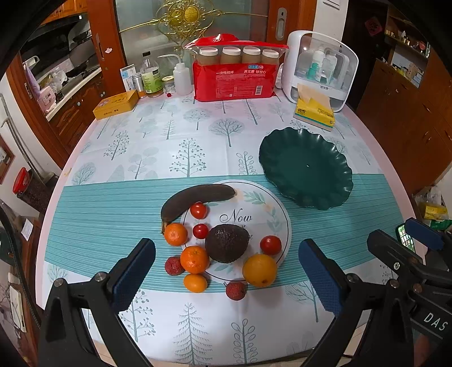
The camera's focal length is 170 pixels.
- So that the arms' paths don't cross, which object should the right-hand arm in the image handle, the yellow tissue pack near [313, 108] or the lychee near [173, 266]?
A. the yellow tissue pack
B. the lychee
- A
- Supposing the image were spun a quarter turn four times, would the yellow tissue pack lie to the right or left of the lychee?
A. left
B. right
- B
